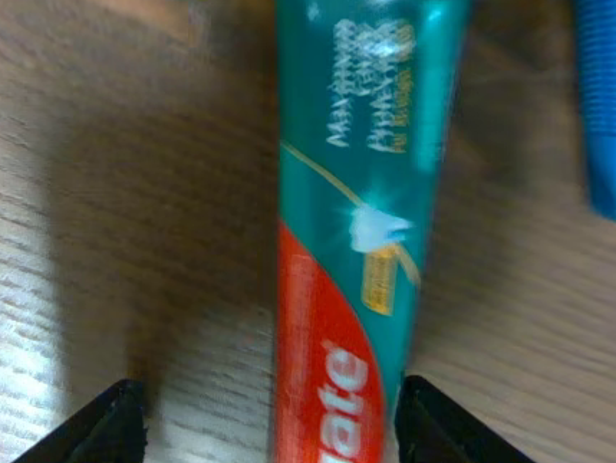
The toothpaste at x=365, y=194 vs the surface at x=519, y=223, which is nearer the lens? The toothpaste at x=365, y=194.
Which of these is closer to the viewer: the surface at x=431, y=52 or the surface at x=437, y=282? The surface at x=431, y=52.
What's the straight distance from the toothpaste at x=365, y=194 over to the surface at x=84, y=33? 5.5 cm.
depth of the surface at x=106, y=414 7.4 cm.
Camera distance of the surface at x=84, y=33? 7.7 cm.
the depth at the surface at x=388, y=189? 7.8 cm.
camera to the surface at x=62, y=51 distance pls 7.7 cm.
